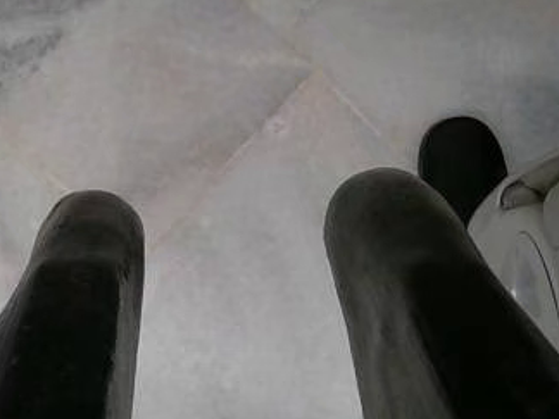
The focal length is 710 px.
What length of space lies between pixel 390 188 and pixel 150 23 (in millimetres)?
566

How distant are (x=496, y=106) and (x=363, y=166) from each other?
11.8 centimetres

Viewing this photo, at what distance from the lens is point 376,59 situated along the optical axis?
60.8 cm

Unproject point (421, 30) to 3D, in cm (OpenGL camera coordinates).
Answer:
(11.7, 15.0, -60.2)

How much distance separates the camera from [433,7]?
0.60 m

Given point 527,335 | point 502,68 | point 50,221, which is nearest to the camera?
point 527,335

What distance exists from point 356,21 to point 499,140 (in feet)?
0.51

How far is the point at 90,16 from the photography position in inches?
24.76

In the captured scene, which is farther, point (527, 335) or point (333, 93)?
point (333, 93)

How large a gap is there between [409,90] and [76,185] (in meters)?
0.31

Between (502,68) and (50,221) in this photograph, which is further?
(502,68)

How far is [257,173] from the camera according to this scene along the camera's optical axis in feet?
2.07

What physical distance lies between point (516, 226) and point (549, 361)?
29.5 centimetres

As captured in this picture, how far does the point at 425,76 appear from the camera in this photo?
60.6 centimetres

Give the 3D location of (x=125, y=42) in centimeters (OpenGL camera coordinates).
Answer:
(-14.1, 15.3, -62.8)

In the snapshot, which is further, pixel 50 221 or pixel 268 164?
pixel 268 164

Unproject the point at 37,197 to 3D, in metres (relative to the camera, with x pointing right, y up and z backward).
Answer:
(-0.234, 0.011, -0.658)

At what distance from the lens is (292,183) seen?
0.63 metres

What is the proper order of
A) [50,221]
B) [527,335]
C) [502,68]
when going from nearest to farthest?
[527,335], [50,221], [502,68]

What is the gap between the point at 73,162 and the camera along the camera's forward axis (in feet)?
2.13

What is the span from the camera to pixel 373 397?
0.273 ft

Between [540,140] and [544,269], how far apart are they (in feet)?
1.06

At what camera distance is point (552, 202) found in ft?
0.98
